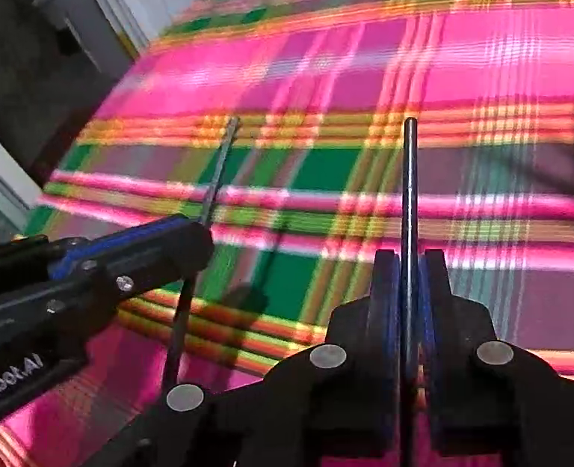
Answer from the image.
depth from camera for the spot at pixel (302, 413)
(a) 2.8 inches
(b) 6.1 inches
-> a
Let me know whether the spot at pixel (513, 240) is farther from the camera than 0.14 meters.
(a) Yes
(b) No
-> a
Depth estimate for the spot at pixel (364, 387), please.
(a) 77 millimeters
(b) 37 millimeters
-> a
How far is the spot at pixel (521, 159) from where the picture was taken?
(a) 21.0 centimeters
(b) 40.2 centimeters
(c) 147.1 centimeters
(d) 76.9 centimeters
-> a
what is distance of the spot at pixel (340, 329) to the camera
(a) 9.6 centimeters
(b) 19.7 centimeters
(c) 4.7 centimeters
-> a
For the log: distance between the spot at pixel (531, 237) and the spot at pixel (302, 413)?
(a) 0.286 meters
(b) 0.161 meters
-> b
